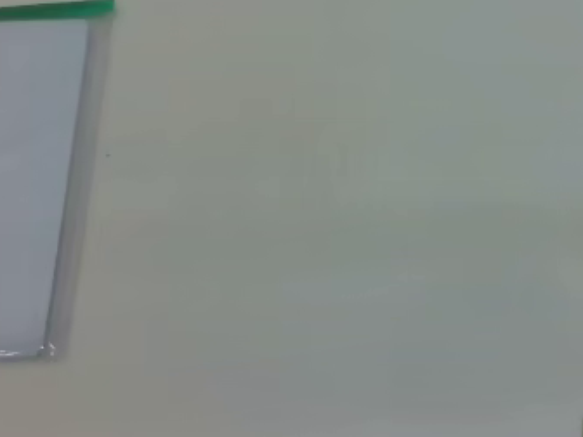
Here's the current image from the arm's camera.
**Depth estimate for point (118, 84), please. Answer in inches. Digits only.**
24.2

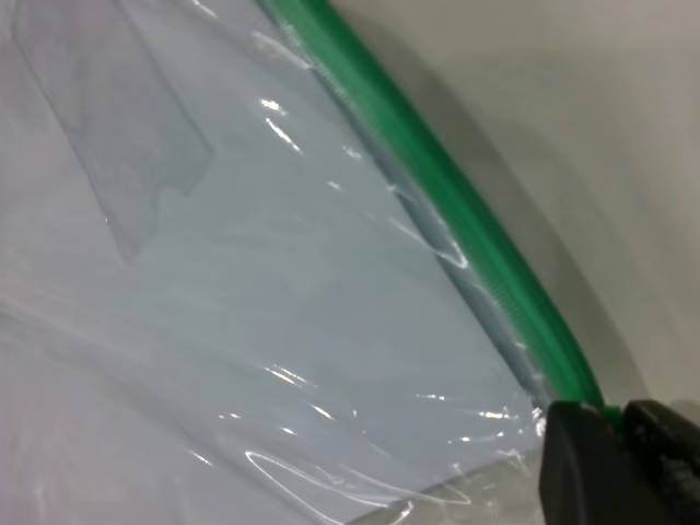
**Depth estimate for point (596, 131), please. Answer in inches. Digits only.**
6.4

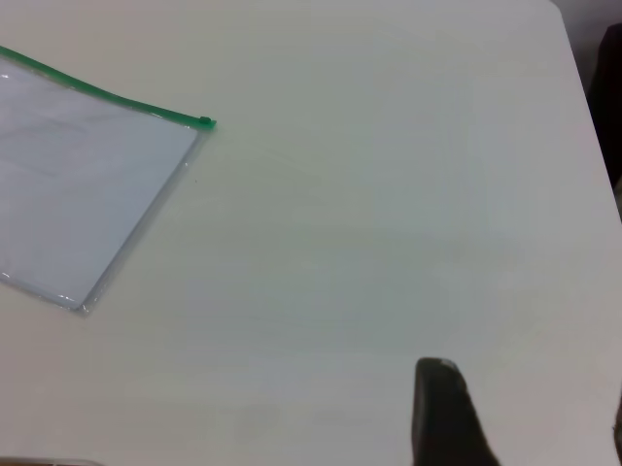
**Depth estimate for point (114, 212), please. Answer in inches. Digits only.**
22.0

